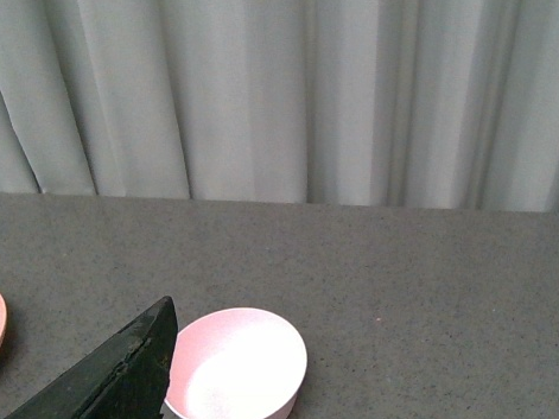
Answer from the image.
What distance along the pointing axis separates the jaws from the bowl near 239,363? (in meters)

Around 0.233 m.

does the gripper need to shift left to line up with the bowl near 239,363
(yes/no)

Yes.

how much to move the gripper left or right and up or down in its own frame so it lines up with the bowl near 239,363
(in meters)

0.087 m to the left, then 0.285 m down.

